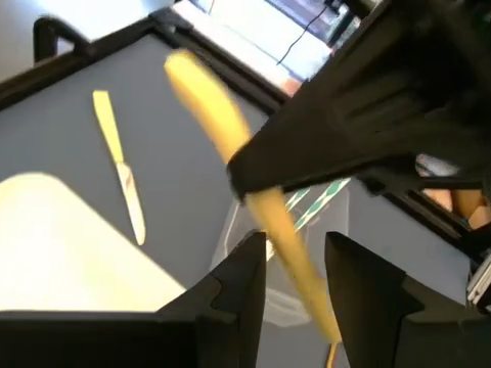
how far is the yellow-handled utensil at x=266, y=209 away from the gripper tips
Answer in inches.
Around 0.6 in.
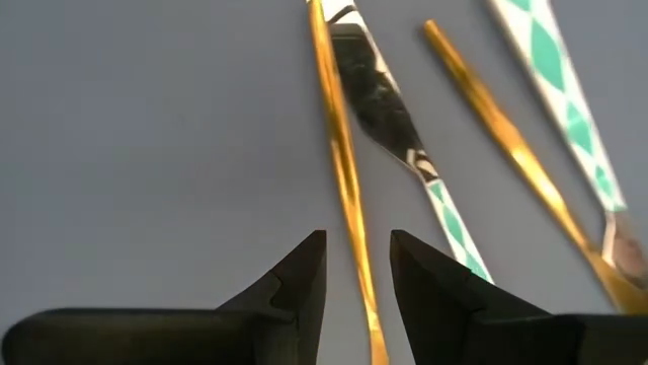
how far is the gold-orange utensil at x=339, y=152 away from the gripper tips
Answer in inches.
Around 1.6 in.
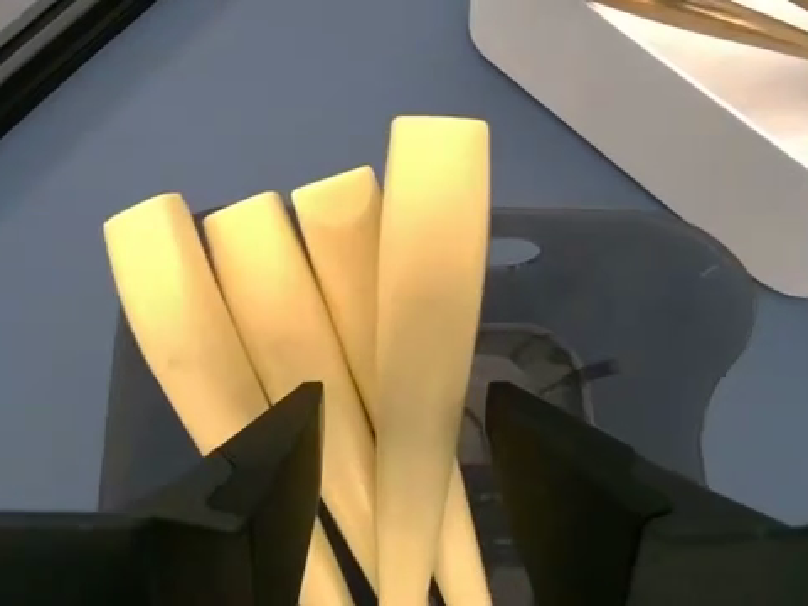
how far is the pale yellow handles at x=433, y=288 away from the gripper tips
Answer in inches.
Around 1.0 in.
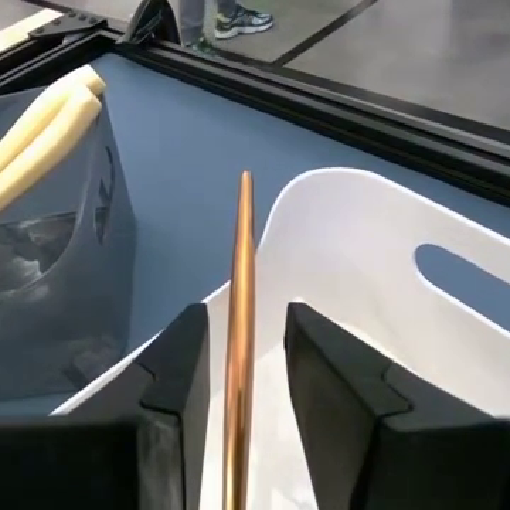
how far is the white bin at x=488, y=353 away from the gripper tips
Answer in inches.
Around 3.6 in.
